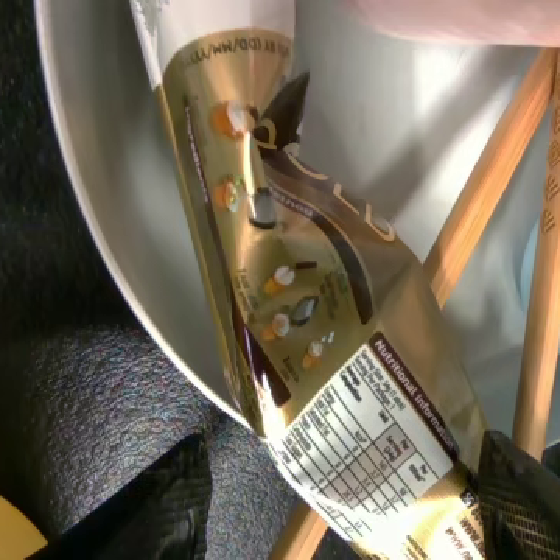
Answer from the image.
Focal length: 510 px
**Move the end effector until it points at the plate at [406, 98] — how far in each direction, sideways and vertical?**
right: 1.4 cm, up: 5.9 cm

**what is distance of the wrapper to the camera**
7.0 cm

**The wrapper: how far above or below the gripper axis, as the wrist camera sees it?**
up: 3.0 cm

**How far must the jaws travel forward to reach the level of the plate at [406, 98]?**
4.8 cm

